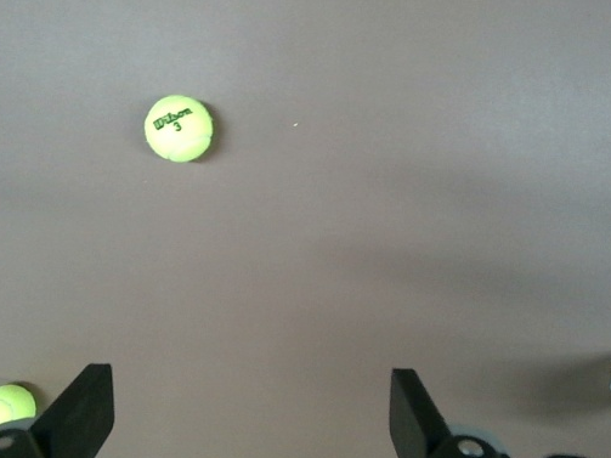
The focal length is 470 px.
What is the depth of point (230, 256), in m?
0.56
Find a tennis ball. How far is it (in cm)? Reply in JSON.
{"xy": [179, 125], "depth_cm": 46.7}
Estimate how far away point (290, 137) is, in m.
0.52
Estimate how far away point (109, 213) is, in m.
0.55
